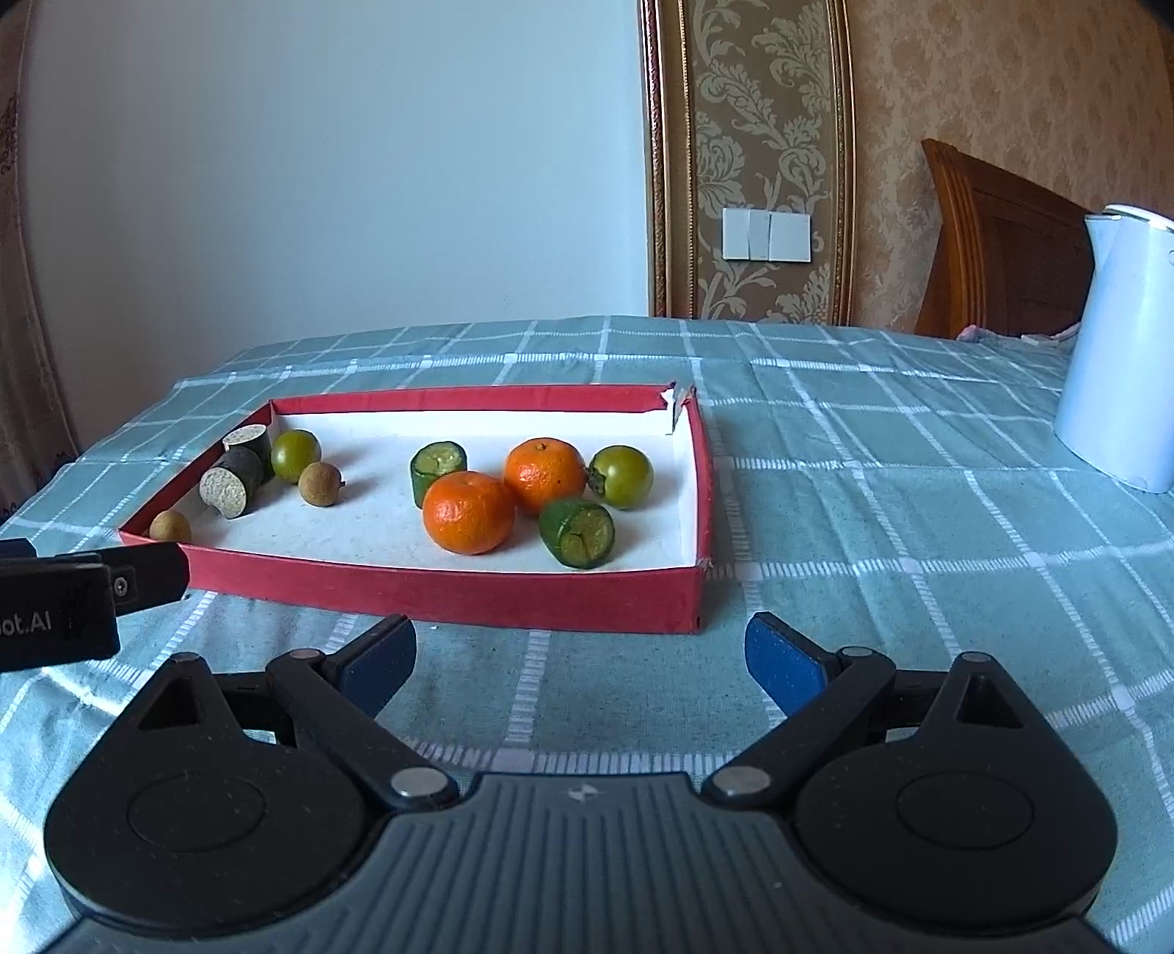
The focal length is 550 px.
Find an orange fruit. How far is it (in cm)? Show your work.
Position in the image: (467, 508)
Edges: (423, 513), (514, 513)
Span in the image = 514 - 423 = 91 px
Real span ~ 4.4 cm
Distance from the camera = focal length * real span / span in the image = 550 * 4.4 / 91 = 26.6 cm
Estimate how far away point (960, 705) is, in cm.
6.5
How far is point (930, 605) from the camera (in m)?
0.210
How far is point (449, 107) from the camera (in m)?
0.700
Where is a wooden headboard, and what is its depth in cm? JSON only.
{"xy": [1012, 260], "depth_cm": 84.6}
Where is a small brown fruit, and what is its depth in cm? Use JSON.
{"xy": [320, 485], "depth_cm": 28.8}
